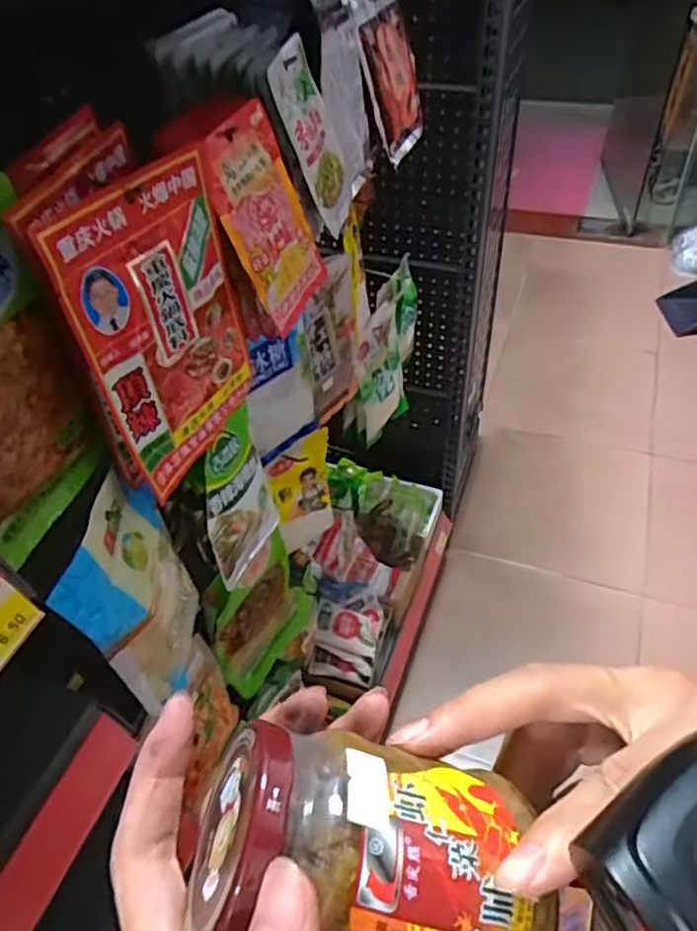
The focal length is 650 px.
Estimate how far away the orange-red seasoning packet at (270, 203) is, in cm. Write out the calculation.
Opposite edges: (221, 123), (299, 319)
Actual span ≈ 17.5 cm
Apparent span = sqrt((299 - 221)^2 + (319 - 123)^2) = 211 px
Distance from the camera = focal length * actual span / apparent span = 650 * 17.5 / 211 = 53.9 cm
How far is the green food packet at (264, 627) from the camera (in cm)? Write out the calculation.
Opposite edges: (279, 532), (246, 700)
Actual span ≈ 20.7 cm
Apparent span = sqrt((279 - 246)^2 + (700 - 532)^2) = 171 px
Distance from the camera = focal length * actual span / apparent span = 650 * 20.7 / 171 = 78.7 cm
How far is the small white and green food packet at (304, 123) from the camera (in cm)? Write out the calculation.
Opposite edges: (280, 49), (343, 224)
Actual span ≈ 17.0 cm
Apparent span = sqrt((343 - 280)^2 + (224 - 49)^2) = 186 px
Distance from the camera = focal length * actual span / apparent span = 650 * 17.0 / 186 = 59.4 cm
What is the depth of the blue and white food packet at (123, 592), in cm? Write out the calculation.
Opposite edges: (112, 469), (152, 716)
Actual span ≈ 19.9 cm
Apparent span = sqrt((152 - 112)^2 + (716 - 469)^2) = 250 px
Distance from the camera = focal length * actual span / apparent span = 650 * 19.9 / 250 = 51.7 cm
